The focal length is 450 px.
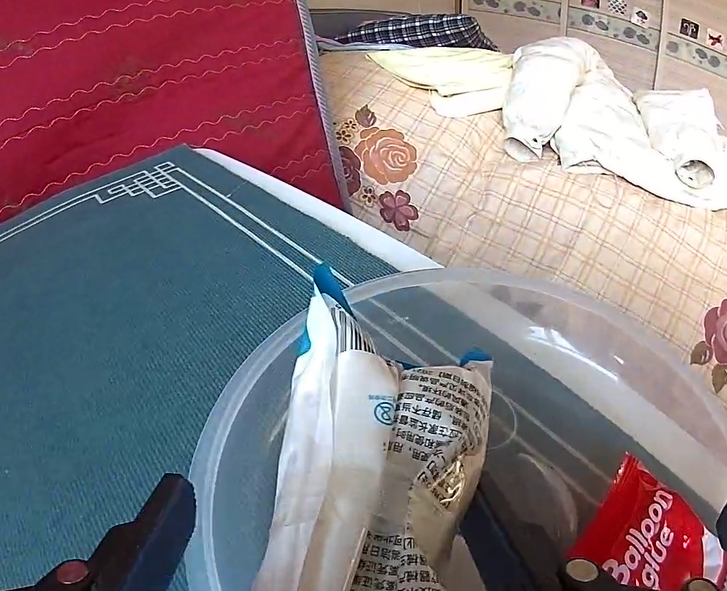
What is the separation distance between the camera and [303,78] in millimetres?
673

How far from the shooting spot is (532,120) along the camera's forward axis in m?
0.81

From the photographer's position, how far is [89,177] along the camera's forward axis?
0.47 m

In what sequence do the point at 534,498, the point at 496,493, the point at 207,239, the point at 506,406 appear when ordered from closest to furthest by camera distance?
the point at 496,493 → the point at 534,498 → the point at 506,406 → the point at 207,239

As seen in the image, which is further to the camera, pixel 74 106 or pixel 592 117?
pixel 592 117

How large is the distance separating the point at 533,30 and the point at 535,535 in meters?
3.56

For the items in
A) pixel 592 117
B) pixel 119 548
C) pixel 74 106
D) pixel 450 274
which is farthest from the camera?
pixel 592 117

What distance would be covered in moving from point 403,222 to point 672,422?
0.72m

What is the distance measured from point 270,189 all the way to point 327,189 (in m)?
0.39

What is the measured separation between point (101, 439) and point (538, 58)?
101.1 centimetres

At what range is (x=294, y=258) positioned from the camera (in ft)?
0.92

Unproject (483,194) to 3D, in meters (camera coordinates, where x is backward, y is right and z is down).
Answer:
(-0.855, 0.234, -0.202)

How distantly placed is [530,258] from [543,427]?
0.68 m

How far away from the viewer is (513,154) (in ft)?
2.82

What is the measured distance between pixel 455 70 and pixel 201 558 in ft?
3.31

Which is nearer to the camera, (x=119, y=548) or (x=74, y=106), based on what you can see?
(x=119, y=548)

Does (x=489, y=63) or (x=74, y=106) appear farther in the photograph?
(x=489, y=63)

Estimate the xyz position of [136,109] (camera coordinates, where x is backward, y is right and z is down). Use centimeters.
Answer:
(-49.5, -28.2, -25.0)

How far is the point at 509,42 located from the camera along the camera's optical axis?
288.9cm

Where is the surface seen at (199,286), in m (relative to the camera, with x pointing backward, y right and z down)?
(-0.257, -0.096, -0.007)

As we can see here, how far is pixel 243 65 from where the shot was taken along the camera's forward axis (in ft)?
1.95

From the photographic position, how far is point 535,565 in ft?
0.23

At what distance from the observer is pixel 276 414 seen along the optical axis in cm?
15.9
